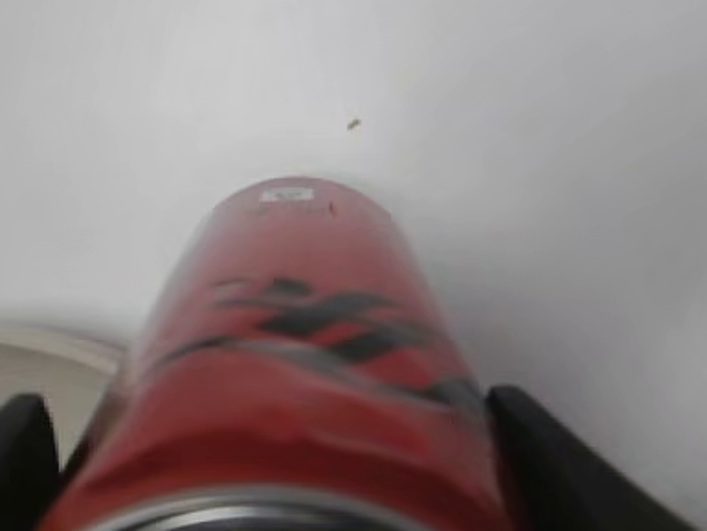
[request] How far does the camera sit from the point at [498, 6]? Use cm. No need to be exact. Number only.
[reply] 22
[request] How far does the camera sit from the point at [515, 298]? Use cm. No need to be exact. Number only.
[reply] 23
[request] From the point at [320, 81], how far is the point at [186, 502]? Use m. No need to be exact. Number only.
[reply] 0.16
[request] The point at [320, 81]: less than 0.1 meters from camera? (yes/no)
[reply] no
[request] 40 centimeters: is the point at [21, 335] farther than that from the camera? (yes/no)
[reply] no
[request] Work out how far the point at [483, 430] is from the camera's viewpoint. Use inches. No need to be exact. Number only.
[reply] 4
